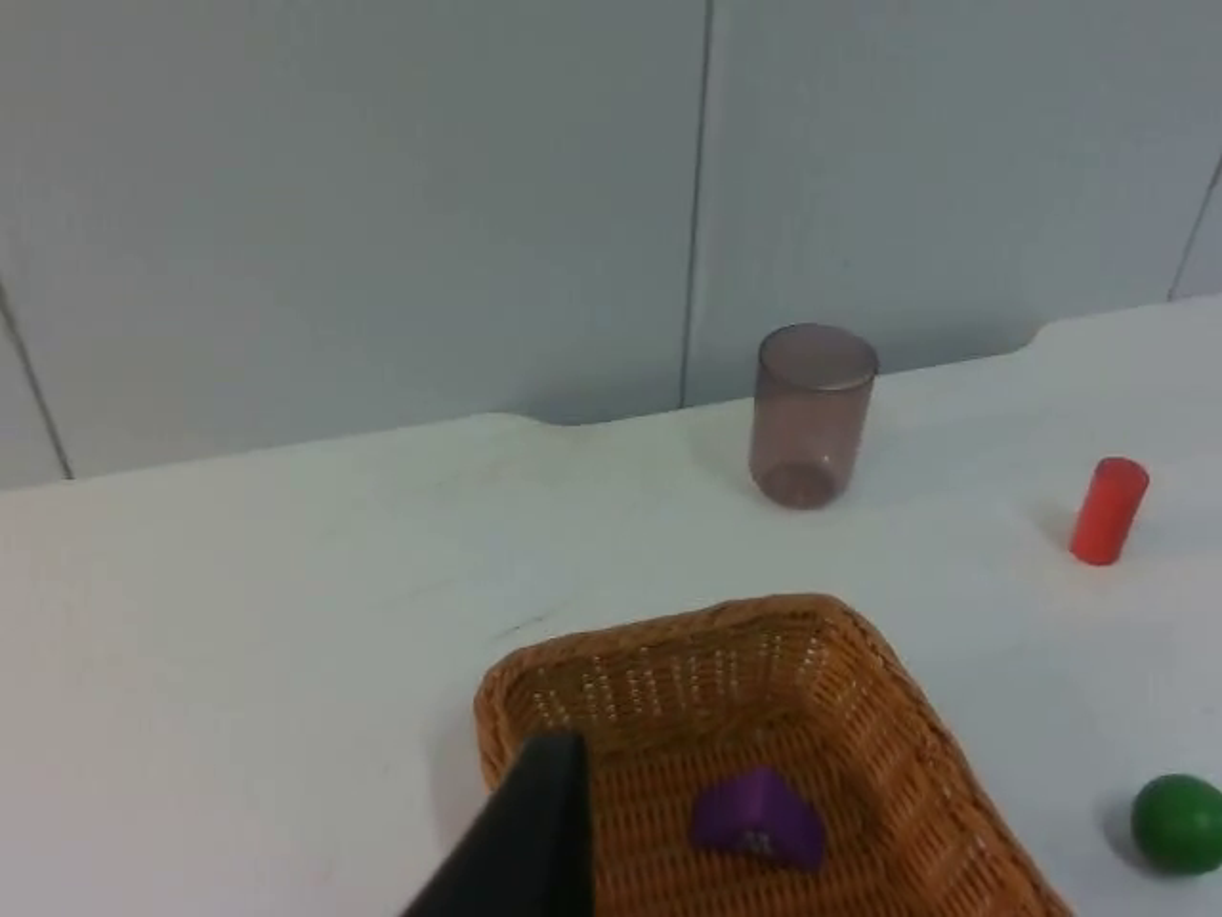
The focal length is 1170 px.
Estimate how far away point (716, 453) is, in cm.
78.9
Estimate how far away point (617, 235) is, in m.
0.76
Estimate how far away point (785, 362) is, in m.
0.72
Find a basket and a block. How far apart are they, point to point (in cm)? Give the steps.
Basket: at (659, 656), depth ≈ 57.1 cm
Block: at (758, 820), depth ≈ 52.2 cm
Offset in the image plane ≈ 7.8 cm
Depth offset = 57.1 - 52.2 = 4.9 cm
Straight-line distance = √(offset in the image plane² + depth offset²) = √(7.8² + 4.9²) = 9.2 cm
